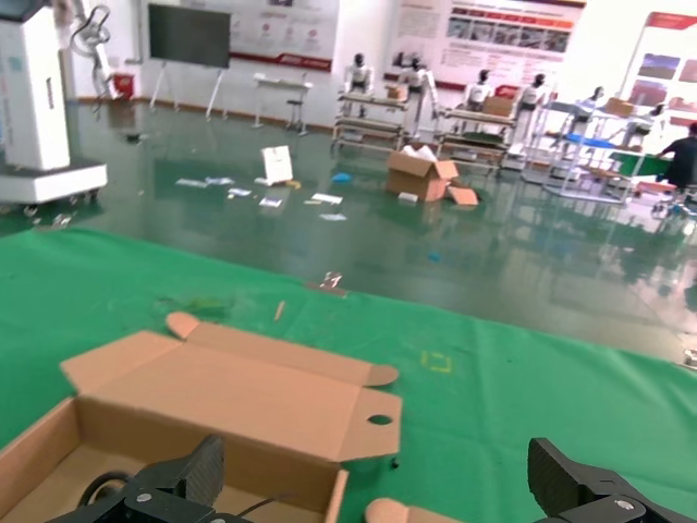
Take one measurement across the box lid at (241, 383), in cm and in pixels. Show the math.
Real span: about 32.0 cm
Edge pixels: (102, 347), (399, 425)
Apparent span = sqrt((399 - 102)^2 + (425 - 347)^2) = 307 px
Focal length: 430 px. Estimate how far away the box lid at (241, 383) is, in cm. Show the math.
Depth = focal length * real span / apparent span = 430 * 32.0 / 307 = 44.8 cm
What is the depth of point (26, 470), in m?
0.32
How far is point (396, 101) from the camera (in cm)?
616.0
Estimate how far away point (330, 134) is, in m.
6.72
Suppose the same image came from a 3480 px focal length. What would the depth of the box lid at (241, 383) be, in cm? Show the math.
Depth = focal length * real span / apparent span = 3480 * 32.0 / 307 = 362.7 cm
